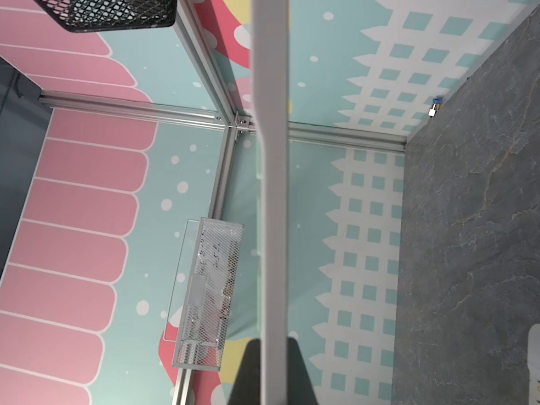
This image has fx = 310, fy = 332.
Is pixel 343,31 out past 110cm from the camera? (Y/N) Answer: N
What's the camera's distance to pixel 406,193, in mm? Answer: approximately 624mm
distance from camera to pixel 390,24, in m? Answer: approximately 0.42m
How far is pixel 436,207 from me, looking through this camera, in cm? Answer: approximately 48cm
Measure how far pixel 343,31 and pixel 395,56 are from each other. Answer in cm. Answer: approximately 9cm
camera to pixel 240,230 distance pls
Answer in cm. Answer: approximately 59cm
